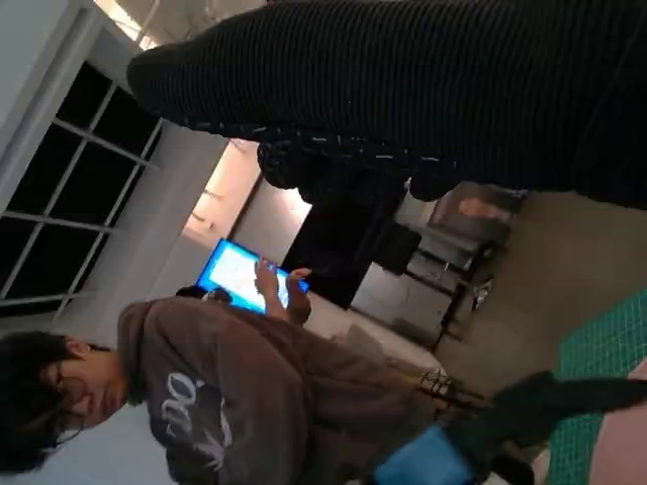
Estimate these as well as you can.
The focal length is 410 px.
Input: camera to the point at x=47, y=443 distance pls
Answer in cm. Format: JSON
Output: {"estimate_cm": 60.5}
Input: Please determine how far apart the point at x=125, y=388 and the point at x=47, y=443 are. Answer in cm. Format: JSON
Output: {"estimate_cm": 14.5}
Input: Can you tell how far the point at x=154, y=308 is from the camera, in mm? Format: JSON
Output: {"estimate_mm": 756}
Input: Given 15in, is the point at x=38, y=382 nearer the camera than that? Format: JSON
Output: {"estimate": false}
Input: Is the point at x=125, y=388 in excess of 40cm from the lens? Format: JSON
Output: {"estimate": true}
